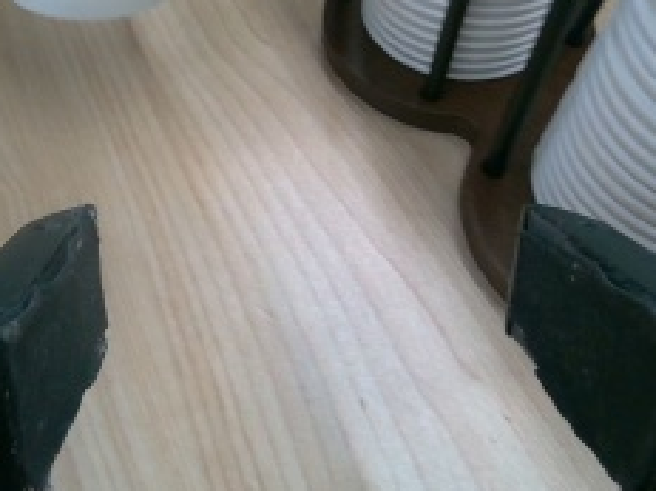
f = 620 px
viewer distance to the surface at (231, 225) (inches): 8.3
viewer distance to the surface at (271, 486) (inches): 6.8
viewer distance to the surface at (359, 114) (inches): 9.4
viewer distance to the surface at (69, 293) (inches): 3.2
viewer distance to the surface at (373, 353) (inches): 7.6
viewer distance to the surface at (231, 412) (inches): 7.1
